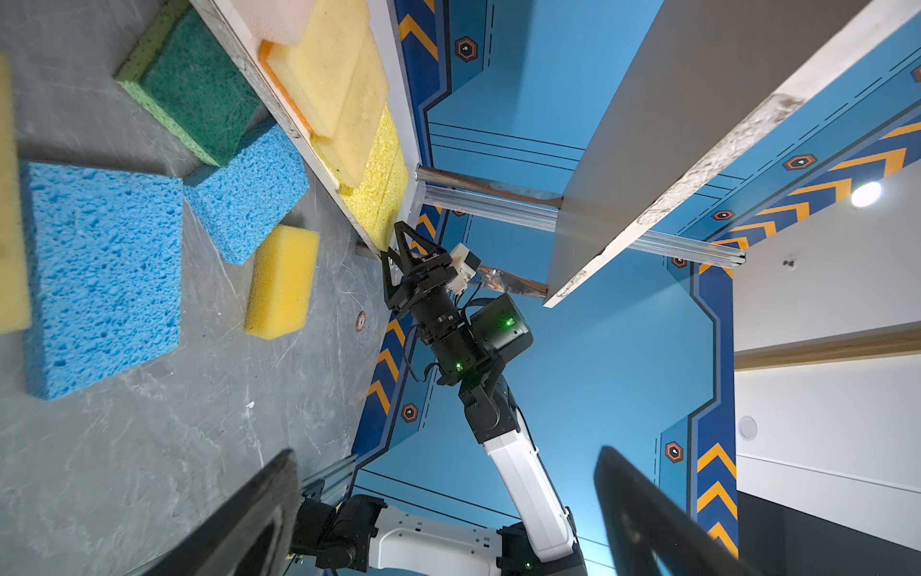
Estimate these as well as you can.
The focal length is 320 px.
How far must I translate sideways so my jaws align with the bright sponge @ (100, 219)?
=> About 19.5 cm to the left.
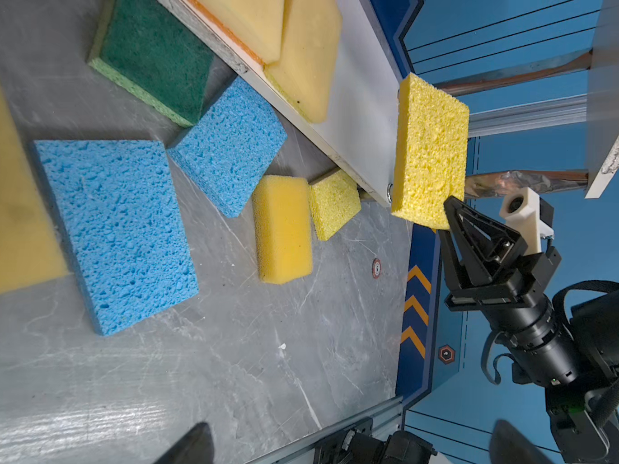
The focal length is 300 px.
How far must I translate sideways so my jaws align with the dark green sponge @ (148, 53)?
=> About 14.4 cm to the left.
